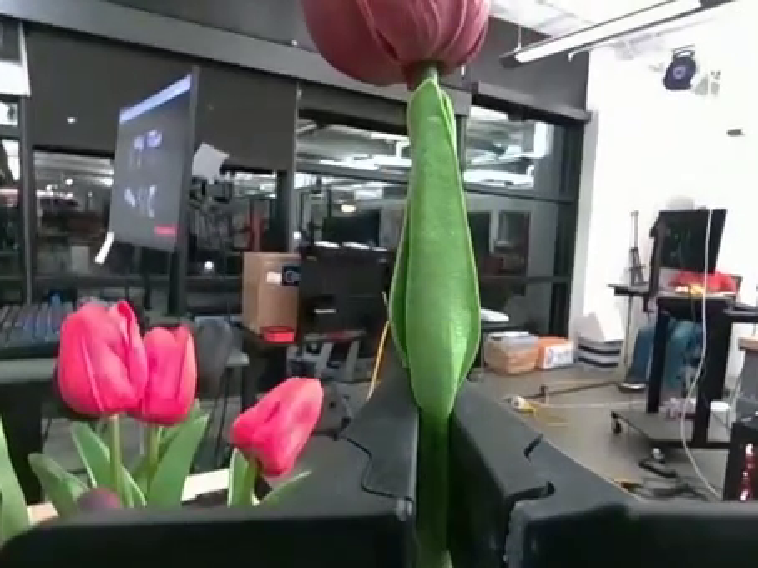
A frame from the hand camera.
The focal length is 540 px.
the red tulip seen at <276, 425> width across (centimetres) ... 2.6
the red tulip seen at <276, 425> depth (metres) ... 0.227
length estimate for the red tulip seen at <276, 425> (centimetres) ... 4.4
